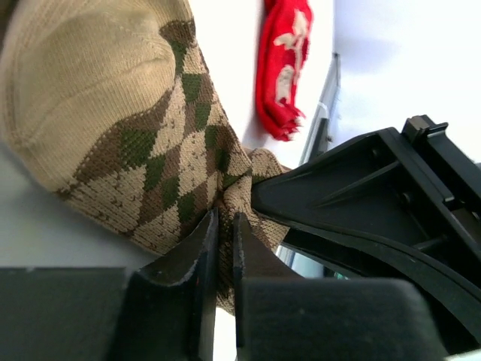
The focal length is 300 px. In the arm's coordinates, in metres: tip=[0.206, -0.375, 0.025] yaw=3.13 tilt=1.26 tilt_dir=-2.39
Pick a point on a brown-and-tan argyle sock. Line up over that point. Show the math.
Brown-and-tan argyle sock: pixel (114, 118)
Spot straight below the gripper: (227, 217)
Error right in the picture ≈ -0.071 m
Error up in the picture ≈ 0.045 m
Picture right, in the arm's axes = (cos(yaw), sin(yaw)) = (cos(3.13), sin(3.13)) = (-1.000, 0.012)
Picture up, in the arm's axes = (-sin(yaw), cos(yaw)) = (-0.012, -1.000)
Move = error right × picture right + error up × picture up = -0.071 × (-1.000, 0.012) + 0.045 × (-0.012, -1.000) = (0.070, -0.046) m
Target = tip + move = (0.206, -0.375) + (0.070, -0.046) = (0.276, -0.421) m
Distance to move = √(0.070² + (-0.046)²) = 0.084 m
Already lined up (within 0.02 m)? 0.084 ≥ 0.02, so no
